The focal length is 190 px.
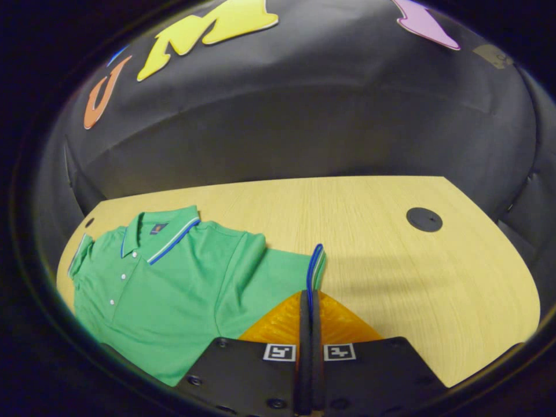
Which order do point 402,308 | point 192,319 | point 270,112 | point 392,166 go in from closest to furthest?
point 402,308, point 192,319, point 270,112, point 392,166

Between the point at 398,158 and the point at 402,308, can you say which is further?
the point at 398,158

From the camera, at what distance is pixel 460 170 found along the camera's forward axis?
0.249 metres

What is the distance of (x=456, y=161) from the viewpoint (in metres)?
0.240

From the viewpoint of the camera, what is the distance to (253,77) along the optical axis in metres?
0.223

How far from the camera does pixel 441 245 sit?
13.9 cm

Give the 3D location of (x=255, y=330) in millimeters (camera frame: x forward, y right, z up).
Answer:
(82, -17, -77)

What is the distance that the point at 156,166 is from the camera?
0.361 meters

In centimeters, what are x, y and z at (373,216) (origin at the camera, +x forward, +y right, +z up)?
(20.4, 11.6, -1.1)

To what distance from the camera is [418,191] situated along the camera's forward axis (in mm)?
236

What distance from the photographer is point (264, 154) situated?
321mm

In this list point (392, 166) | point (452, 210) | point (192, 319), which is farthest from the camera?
point (392, 166)

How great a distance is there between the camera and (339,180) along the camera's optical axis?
30.1 cm

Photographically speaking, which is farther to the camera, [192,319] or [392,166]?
[392,166]

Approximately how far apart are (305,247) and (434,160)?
329 mm

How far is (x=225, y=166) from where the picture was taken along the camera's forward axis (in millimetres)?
346

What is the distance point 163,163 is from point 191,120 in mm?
140

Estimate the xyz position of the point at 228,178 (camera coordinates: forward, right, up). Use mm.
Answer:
(365, -102, 70)

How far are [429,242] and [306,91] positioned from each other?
29.2cm

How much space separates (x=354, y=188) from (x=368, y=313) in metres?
0.213

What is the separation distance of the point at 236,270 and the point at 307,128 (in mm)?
257

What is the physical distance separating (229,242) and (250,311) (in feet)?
0.320

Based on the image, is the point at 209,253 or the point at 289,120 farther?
the point at 289,120
